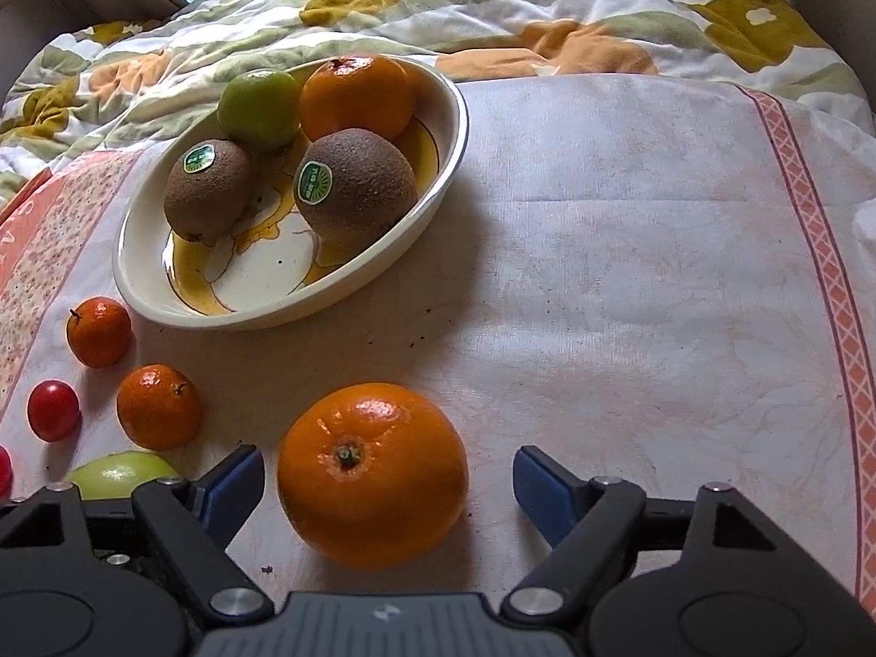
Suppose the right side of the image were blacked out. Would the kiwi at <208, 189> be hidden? No.
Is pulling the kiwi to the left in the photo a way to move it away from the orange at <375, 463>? Yes.
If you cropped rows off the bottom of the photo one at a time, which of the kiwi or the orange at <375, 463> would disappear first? The orange.
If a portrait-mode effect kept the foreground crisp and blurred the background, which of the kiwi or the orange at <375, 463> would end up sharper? The orange.
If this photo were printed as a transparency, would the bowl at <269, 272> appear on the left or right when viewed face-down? Right.
